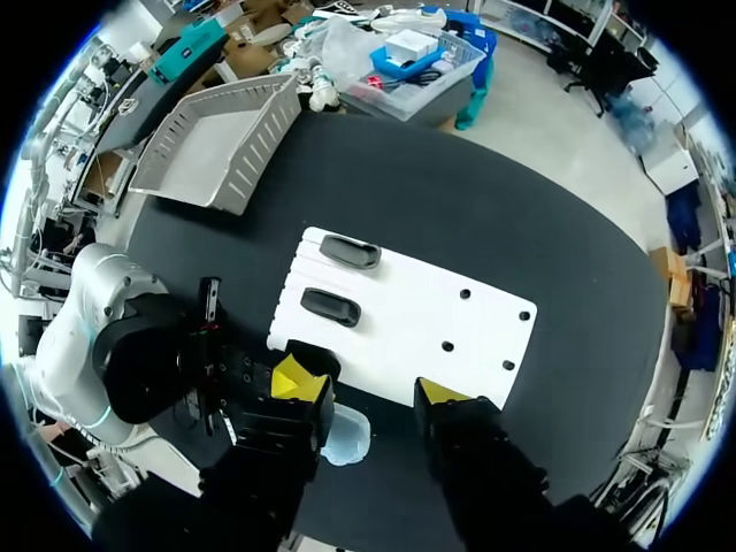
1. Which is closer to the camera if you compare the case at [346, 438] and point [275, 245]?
case at [346, 438]
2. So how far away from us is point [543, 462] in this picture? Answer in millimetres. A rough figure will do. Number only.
225
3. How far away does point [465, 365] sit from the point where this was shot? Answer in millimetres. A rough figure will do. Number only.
249
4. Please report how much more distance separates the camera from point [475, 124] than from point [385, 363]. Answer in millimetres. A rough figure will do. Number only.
795
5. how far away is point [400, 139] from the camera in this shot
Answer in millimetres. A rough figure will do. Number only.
293
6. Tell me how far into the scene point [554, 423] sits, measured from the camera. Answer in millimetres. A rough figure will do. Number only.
232
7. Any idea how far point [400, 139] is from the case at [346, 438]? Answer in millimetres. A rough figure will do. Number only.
345
